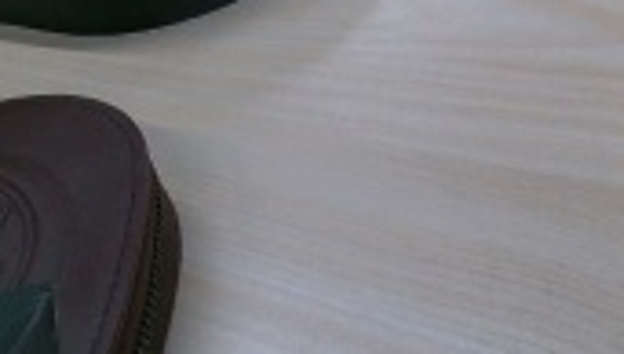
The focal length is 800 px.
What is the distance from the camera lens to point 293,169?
0.20 m

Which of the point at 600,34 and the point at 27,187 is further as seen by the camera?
the point at 600,34

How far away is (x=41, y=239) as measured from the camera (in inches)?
6.67

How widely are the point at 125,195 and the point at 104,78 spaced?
82 millimetres

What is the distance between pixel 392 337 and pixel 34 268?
7.7 cm

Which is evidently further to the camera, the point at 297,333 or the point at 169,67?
the point at 169,67

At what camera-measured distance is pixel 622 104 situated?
19.5cm

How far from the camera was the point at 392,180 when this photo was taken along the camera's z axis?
0.19m

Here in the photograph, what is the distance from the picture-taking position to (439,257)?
0.581 feet

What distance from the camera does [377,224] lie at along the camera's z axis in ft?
0.61

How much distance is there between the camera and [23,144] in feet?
0.62

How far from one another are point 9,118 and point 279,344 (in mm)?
89

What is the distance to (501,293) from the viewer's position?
0.17 metres

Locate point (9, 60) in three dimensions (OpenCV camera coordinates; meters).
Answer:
(-0.100, -0.038, 0.264)

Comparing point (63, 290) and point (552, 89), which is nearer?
point (63, 290)

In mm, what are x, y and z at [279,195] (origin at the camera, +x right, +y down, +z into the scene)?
(-8, 5, 199)

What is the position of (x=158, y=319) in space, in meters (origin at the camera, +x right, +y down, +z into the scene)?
(-0.034, 0.031, 0.171)

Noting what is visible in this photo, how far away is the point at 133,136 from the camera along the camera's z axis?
187 mm

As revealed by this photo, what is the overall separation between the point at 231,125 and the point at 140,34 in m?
0.06

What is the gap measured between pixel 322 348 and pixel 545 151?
7.1 centimetres

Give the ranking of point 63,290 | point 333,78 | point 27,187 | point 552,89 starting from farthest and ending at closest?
point 333,78 > point 552,89 > point 27,187 > point 63,290

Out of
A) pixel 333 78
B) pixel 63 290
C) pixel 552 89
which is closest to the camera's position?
pixel 63 290
